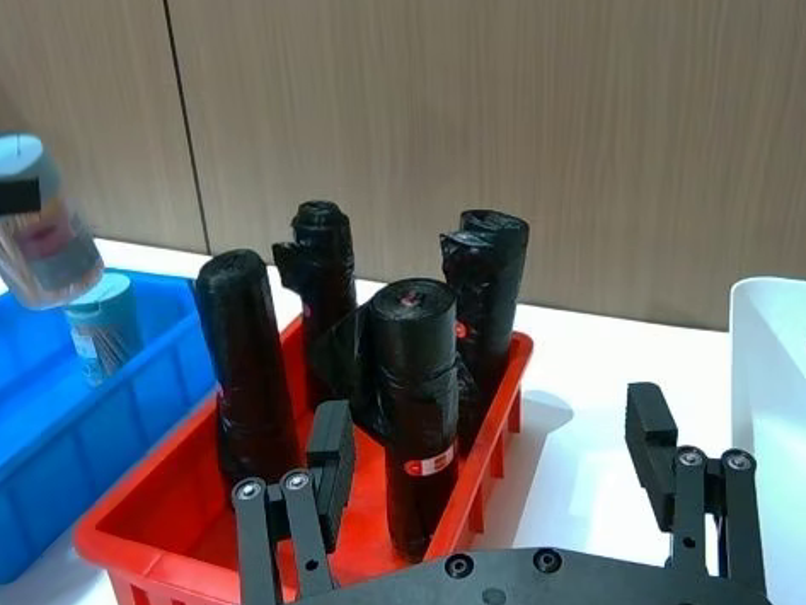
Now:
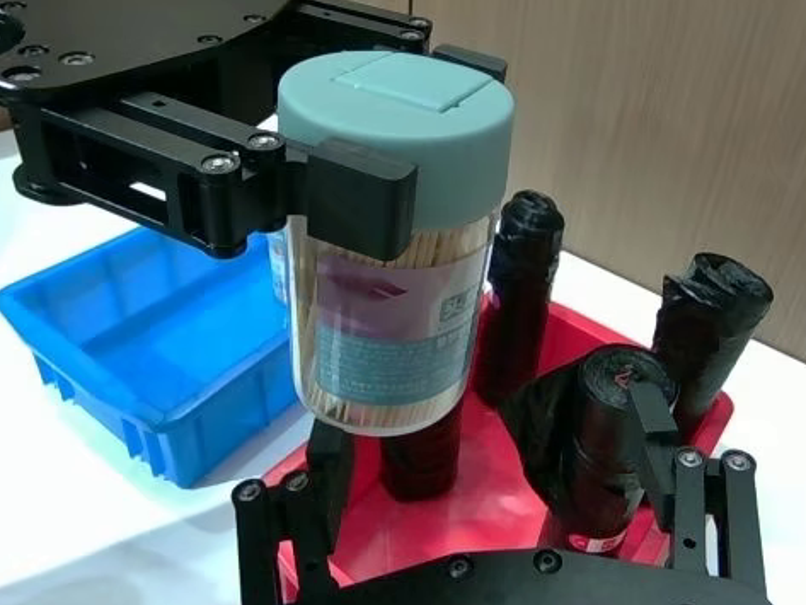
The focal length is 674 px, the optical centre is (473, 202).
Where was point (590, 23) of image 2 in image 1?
[346, 66]
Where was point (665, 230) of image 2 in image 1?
hidden
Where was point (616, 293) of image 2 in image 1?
hidden
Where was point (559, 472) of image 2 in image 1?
[379, 407]
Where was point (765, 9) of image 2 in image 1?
[481, 22]
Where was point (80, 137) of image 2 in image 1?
moved
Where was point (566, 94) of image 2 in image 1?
[342, 134]
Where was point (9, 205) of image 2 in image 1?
out of view
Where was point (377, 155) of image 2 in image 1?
moved
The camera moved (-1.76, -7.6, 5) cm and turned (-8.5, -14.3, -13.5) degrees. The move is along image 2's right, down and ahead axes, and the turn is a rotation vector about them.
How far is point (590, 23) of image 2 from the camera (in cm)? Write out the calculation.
In image 1: (346, 66)
Lens distortion: small
With the camera's turn undone = (346, 66) rotated by (8.5, 14.3, 13.5) degrees = (561, -47)
Parallax in y = -47 − 23 = -70 px
Pixels from centre = -47 − 202 = -249 px
Depth = (focal length × move down − pixels from centre × move ahead) ÷ parallax = (674 × (-7.6) − (-249) × 5) ÷ (-70) = (-5122.4 − (-1245)) ÷ (-70) = -3877.4 ÷ (-70) = 55.4 cm
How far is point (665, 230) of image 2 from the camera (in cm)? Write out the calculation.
In image 1: hidden, so can't triangulate
Depth by eye ≈ 58.9 cm
